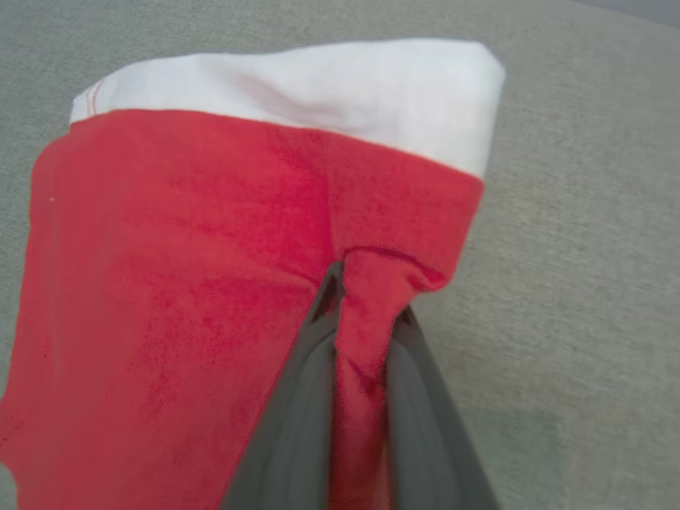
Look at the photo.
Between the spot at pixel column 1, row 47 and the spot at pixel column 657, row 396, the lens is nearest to the spot at pixel column 657, row 396.
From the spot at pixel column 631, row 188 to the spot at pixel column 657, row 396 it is 92 mm.
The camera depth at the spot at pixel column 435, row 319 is 147 mm.
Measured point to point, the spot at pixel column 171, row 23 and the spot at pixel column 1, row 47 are 118 mm apart.
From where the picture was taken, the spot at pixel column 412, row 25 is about 191 mm away.
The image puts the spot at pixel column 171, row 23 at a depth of 209 mm.
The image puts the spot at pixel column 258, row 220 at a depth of 133 mm.
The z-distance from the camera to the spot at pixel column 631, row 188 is 152 mm.
